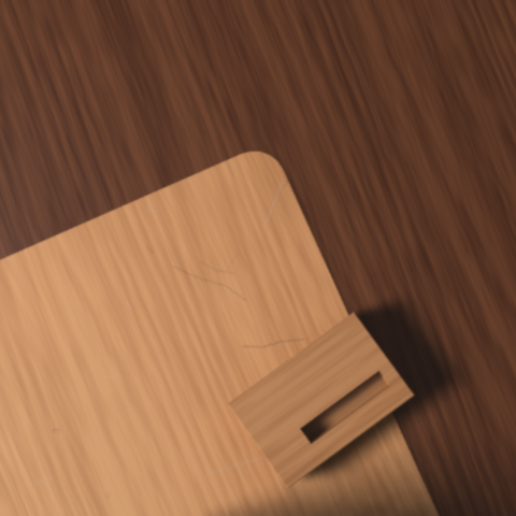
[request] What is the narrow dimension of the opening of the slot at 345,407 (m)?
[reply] 0.008
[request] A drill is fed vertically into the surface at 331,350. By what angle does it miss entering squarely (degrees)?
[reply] 0
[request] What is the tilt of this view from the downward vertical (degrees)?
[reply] 6
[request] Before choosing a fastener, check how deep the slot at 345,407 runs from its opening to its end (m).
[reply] 0.012
